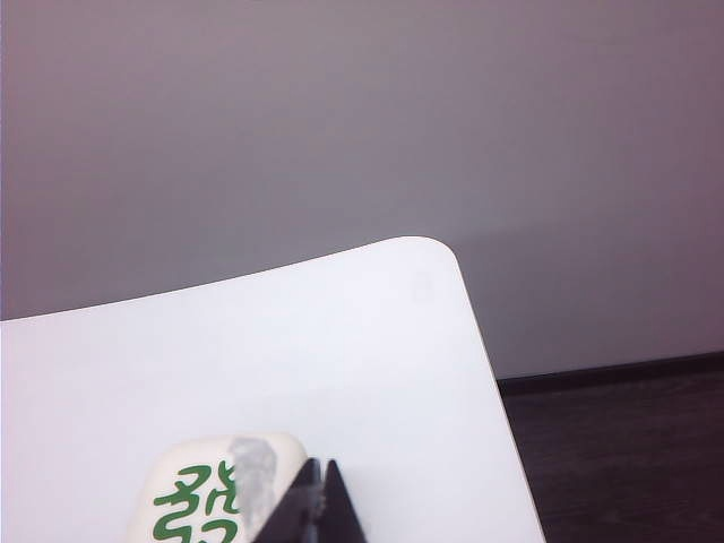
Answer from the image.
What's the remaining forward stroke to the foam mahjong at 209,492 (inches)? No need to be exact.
Something like 5 in.
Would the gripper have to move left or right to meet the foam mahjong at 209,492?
Pretty sure it's left.
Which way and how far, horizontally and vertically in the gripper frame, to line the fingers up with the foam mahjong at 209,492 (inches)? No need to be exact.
Move 3 in left and 8 in down.
